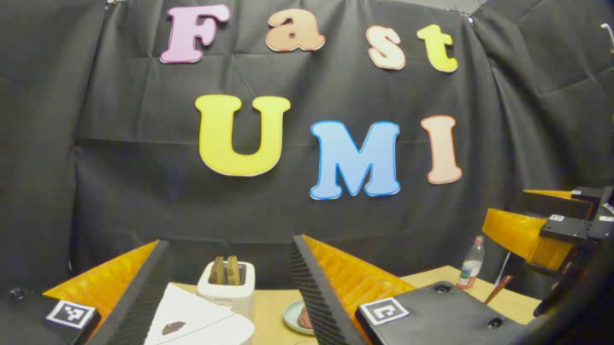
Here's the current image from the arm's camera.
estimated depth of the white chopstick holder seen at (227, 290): 57.7 cm.
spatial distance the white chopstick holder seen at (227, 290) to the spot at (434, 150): 91.3 cm.
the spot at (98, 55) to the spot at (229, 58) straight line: 68.8 cm.
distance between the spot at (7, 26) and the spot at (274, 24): 108.7 cm.
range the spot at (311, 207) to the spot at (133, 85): 91.1 cm.
